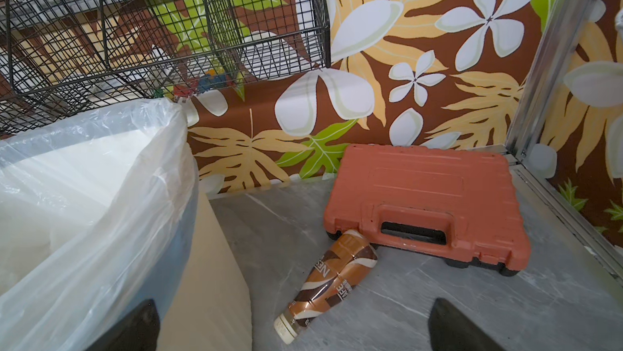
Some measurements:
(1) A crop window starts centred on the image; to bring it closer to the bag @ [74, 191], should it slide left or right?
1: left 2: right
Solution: 1
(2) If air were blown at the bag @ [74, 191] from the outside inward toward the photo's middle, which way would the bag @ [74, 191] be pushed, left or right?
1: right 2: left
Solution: 1
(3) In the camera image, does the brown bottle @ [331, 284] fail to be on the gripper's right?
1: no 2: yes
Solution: 1
